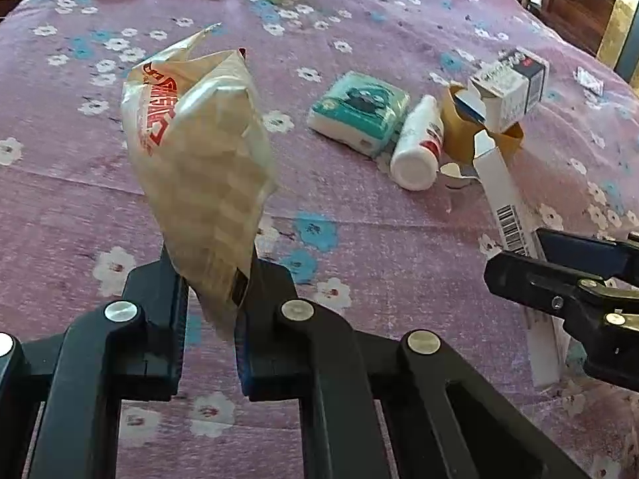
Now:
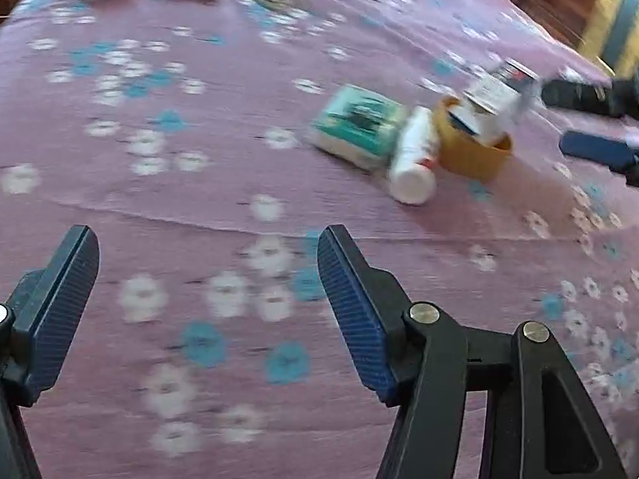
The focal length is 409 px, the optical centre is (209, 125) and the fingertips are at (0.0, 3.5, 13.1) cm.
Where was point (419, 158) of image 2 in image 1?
[421, 140]
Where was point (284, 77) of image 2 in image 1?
[286, 66]
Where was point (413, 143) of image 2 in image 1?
[415, 126]
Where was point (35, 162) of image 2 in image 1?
[21, 137]
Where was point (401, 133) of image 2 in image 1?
[404, 119]
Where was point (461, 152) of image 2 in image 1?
[468, 140]
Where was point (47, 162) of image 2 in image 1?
[33, 138]
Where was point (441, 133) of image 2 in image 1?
[446, 119]
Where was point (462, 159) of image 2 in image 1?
[469, 148]
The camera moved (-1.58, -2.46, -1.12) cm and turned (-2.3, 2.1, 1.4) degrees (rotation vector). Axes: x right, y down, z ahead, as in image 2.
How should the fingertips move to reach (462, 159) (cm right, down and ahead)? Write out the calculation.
Match in image 1: (469, 148)
Lens distortion: too large to triangulate
Estimated depth ≈ 26.7 cm
Right of the camera ≈ 19.3 cm
Down from the camera ≈ 2.6 cm
From the fingertips = (right, down, depth) - fingertips = (19.3, 2.6, 26.7) - (0.0, 3.5, 13.1) = (19.3, -0.9, 13.6) cm
Would the fingertips close on that exact spot? no
